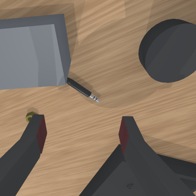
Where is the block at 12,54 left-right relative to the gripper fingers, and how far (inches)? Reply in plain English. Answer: To line the gripper up with the block at 12,54, it needs to move 2 inches left.
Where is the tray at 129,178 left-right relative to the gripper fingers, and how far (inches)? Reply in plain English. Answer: To line the gripper up with the tray at 129,178, it needs to move 3 inches right.
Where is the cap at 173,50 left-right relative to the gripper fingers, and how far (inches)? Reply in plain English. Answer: To line the gripper up with the cap at 173,50, it needs to move 3 inches right.
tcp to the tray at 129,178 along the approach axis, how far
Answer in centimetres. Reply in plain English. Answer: The approach-axis offset between the TCP and the tray at 129,178 is 5 centimetres.
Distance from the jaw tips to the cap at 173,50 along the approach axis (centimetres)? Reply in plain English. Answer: To be level with the cap at 173,50, the gripper must still advance 3 centimetres.
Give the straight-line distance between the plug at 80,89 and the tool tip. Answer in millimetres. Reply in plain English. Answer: The plug at 80,89 sits 50 millimetres from the gripper's fingertips.
